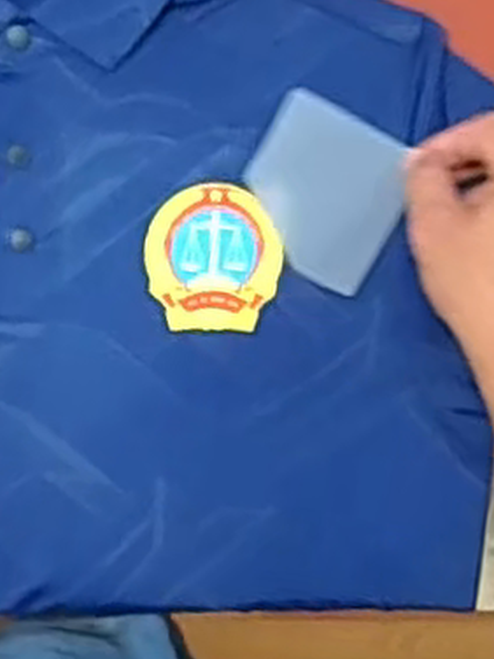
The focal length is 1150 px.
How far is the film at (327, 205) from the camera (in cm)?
62.3
